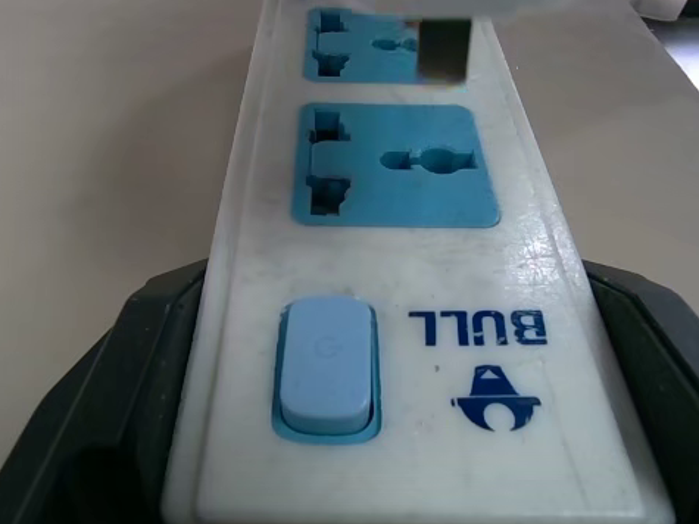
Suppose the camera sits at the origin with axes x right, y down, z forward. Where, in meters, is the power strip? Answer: 0.020, 0.026, 0.064
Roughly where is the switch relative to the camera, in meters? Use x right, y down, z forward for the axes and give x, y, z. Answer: 0.000, 0.016, 0.069
